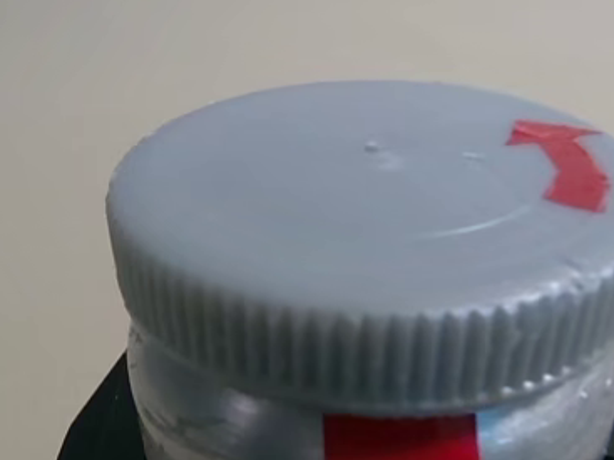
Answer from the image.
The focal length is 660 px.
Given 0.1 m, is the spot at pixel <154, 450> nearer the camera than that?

yes

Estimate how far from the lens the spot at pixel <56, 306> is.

22.0 cm

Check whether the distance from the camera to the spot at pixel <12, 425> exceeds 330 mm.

no

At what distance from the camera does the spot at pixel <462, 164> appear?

7.5 cm

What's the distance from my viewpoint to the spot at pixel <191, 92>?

39.4 cm

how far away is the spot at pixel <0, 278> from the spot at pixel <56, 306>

2.9 cm

